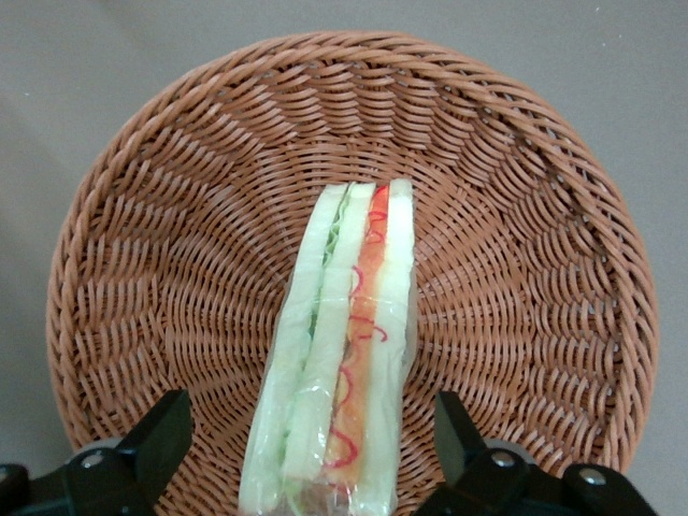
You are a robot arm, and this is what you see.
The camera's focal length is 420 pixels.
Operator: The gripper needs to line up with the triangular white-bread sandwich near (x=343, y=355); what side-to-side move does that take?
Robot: Looks like 1.1 cm to the right.
